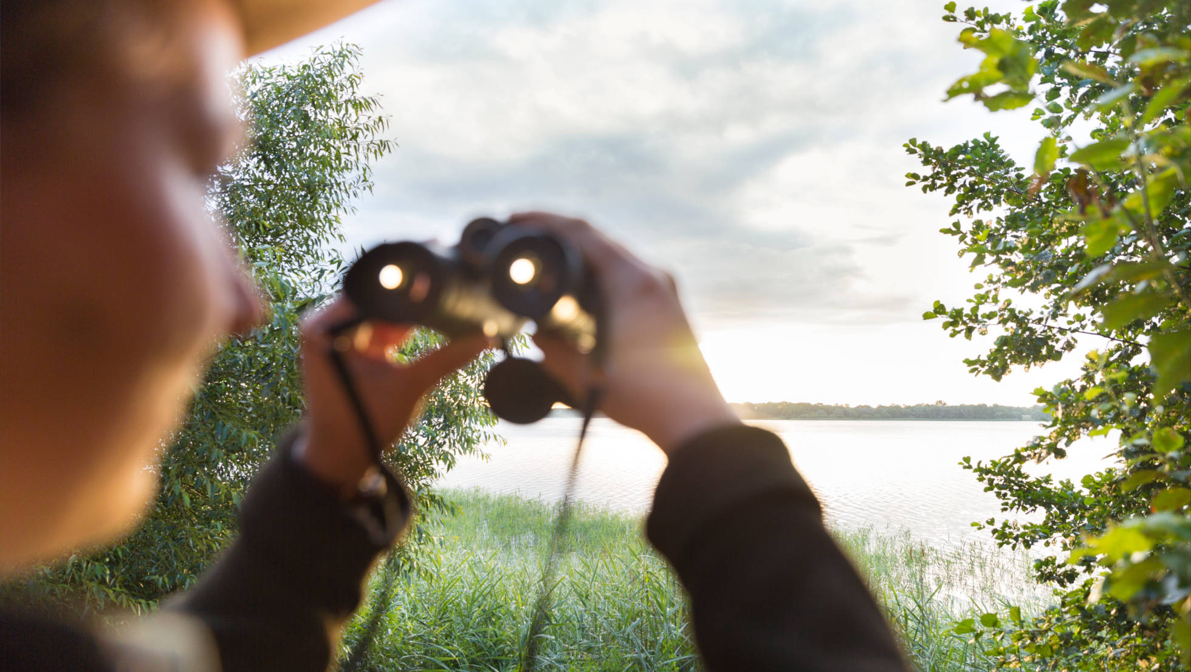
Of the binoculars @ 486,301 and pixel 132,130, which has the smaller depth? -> pixel 132,130
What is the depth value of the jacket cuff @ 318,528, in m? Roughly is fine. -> 0.44 m
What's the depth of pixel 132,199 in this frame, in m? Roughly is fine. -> 0.30 m
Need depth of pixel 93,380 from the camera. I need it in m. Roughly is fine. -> 0.30 m
